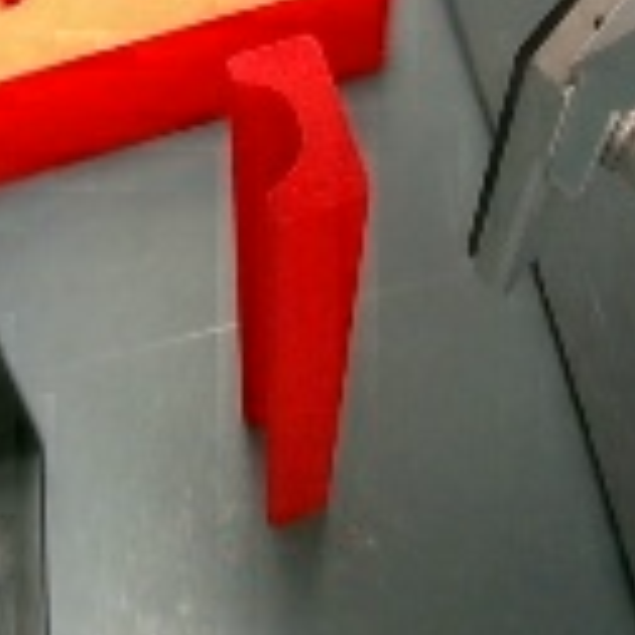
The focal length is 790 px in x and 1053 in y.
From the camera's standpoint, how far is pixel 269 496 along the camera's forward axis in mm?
279

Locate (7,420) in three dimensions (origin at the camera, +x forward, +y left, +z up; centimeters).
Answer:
(27.4, 10.8, -2.7)

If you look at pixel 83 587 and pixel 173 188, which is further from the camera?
pixel 173 188

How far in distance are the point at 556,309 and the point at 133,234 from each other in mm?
180

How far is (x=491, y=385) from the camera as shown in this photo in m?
0.324

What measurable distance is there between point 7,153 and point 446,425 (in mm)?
206

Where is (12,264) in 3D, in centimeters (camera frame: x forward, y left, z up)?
(33.3, 13.1, 1.7)

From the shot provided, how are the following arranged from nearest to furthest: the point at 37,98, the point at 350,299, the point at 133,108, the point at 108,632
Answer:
the point at 350,299 < the point at 108,632 < the point at 37,98 < the point at 133,108

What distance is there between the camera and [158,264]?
0.337 m

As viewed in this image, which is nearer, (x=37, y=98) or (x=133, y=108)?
(x=37, y=98)

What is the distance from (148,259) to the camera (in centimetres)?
33.8

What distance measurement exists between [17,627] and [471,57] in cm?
26.9

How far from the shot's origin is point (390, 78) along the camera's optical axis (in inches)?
15.00

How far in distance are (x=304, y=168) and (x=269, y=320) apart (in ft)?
0.124

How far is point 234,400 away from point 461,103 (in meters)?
0.157

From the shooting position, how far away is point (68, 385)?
0.315 m

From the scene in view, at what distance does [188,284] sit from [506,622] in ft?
0.516

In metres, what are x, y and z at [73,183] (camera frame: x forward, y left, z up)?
(0.350, 0.111, 0.046)

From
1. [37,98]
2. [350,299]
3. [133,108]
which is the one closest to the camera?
[350,299]

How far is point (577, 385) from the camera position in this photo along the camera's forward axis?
1.035ft

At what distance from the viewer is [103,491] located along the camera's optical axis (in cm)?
30.0

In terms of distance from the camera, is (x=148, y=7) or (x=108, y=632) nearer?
(x=108, y=632)

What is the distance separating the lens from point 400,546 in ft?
0.980
